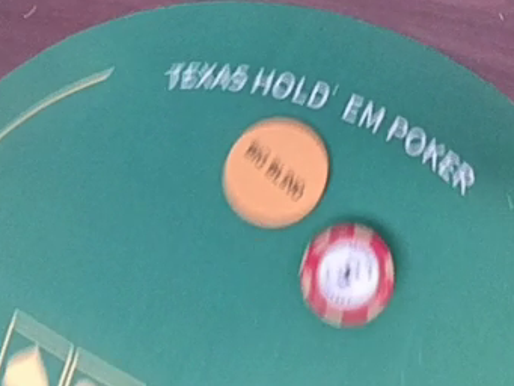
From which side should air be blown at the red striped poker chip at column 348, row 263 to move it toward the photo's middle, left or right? right
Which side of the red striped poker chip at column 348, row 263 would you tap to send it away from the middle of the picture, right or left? left
